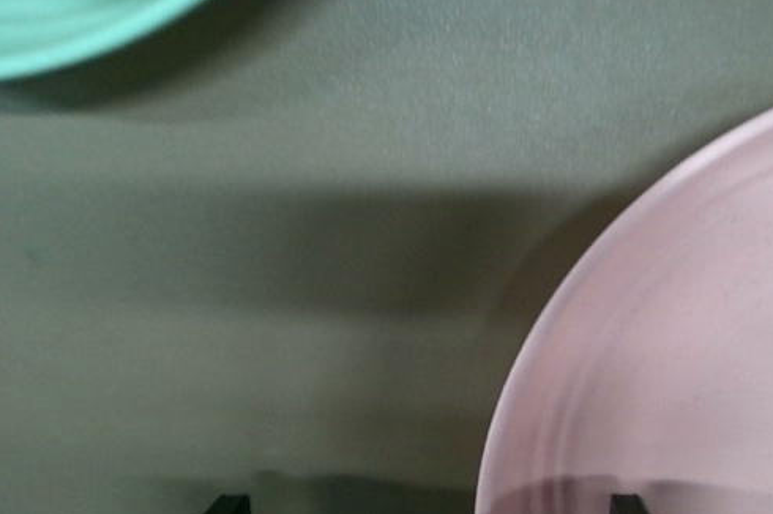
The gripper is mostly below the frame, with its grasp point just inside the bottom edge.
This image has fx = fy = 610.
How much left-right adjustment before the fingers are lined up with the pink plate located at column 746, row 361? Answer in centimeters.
7.4 to the right
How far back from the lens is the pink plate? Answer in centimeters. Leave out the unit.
14.0
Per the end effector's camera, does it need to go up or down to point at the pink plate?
up
